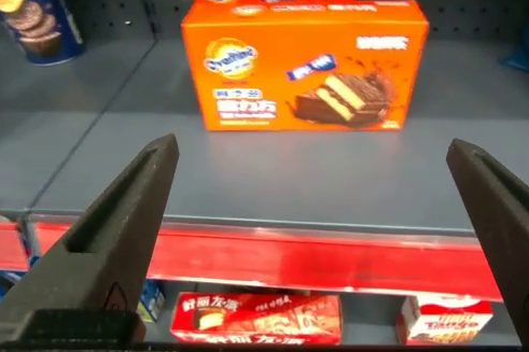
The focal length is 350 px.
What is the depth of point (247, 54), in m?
0.255
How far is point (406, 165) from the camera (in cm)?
27.0
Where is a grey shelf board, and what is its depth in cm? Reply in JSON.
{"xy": [352, 181], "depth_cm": 26.1}
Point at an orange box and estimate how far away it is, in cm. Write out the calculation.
Position in the image: (305, 67)
Edge pixels: (190, 68), (418, 64)
Size in pixels = √((418 - 190)² + (68 - 64)²) = 228 px
True size ≈ 16.8 cm
Depth = focal length × true size / size in pixels = 350 × 16.8 / 228 = 25.8 cm
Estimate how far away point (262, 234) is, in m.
0.235
